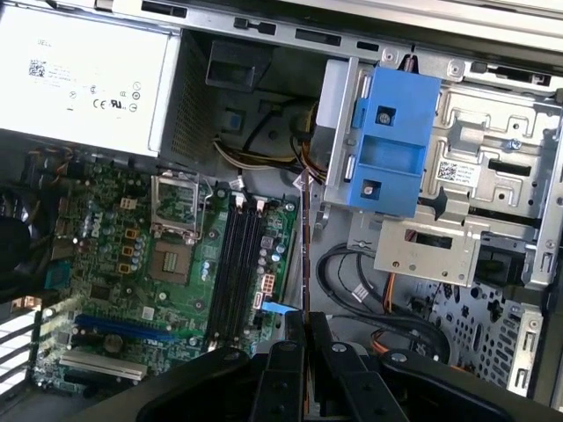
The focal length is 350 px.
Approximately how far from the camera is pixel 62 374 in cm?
36.8

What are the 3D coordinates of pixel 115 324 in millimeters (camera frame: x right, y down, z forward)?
(-173, 114, 358)

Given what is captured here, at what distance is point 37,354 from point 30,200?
0.194m

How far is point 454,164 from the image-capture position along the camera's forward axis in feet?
0.682

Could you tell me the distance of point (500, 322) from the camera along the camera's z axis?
0.238m

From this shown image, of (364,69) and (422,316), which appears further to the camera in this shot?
(422,316)

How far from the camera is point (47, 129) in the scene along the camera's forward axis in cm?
21.6

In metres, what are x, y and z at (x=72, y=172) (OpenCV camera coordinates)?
(-0.208, -0.042, 0.343)

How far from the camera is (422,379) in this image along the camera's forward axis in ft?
0.315

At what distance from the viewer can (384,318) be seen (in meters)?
0.334

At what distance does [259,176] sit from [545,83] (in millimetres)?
246

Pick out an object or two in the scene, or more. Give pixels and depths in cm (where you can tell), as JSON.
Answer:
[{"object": "blue drive bracket", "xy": [392, 141], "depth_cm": 20.1}, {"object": "ram", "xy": [306, 255]}]

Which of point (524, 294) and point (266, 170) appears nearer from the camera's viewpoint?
point (524, 294)

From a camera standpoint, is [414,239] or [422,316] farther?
[422,316]

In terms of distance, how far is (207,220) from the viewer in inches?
14.13

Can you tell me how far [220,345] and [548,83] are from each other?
337 millimetres

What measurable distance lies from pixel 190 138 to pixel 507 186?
0.722 ft

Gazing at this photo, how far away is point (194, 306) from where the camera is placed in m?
0.362
